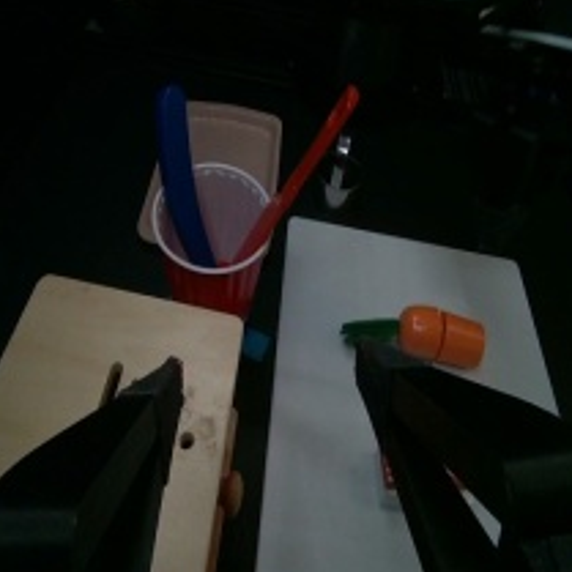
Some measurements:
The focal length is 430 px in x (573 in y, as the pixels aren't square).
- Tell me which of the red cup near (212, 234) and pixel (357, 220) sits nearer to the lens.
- That would be the red cup near (212, 234).
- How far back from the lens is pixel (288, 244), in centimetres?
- Estimated at 45.6 centimeters.
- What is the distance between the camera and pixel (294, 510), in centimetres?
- It's about 32.3 centimeters away.
